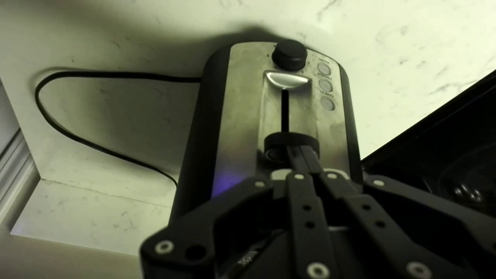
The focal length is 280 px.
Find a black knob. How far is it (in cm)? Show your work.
Pixel: (290, 51)
Edge pixels: (273, 51), (305, 58)
Size in the image = sqrt((305 - 273)^2 + (58 - 51)^2) = 33 px
Actual size: about 2.8 cm
Depth = focal length * actual size / size in the image = 280 * 2.8 / 33 = 23.8 cm
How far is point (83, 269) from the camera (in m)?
0.533
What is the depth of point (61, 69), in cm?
32.9
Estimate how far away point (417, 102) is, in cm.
32.7
